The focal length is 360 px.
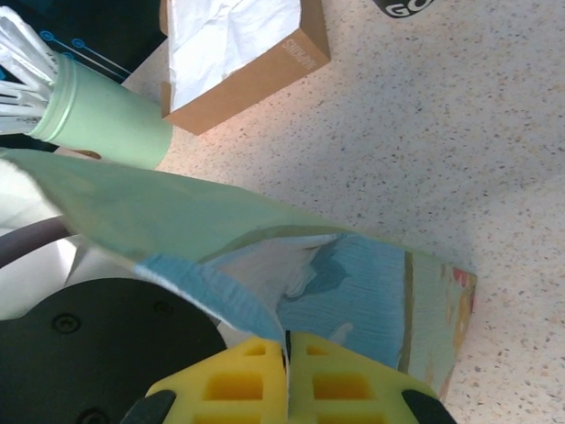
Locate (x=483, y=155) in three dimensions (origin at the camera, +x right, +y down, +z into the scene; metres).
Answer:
(0.150, -0.042, 0.266)

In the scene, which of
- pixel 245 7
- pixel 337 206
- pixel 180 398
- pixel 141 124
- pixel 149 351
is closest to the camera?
pixel 180 398

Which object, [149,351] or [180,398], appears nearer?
[180,398]

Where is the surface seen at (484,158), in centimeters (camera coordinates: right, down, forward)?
(15.0, -4.0, 26.6)

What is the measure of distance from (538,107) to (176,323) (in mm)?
278

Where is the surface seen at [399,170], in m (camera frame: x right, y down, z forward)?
(0.099, -0.035, 0.304)

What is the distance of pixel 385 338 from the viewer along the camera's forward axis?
13.2 centimetres

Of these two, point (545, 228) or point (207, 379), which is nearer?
point (207, 379)

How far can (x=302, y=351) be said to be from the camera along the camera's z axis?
7.9 centimetres

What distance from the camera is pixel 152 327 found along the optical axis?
0.337 ft

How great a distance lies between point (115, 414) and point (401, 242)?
249 millimetres

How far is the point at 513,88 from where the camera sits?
264 mm

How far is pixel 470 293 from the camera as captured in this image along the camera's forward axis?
24.1cm

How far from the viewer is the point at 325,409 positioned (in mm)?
58

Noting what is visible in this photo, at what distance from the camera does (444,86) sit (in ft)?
0.97

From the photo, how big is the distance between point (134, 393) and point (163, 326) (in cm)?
2.1

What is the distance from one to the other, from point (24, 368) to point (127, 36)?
2.103 ft

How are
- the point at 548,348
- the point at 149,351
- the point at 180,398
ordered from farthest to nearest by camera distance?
the point at 548,348, the point at 149,351, the point at 180,398

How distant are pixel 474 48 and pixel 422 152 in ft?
0.30

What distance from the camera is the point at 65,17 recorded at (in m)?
0.55

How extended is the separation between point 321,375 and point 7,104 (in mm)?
518

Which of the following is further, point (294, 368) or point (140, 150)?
point (140, 150)

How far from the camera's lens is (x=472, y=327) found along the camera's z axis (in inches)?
9.74
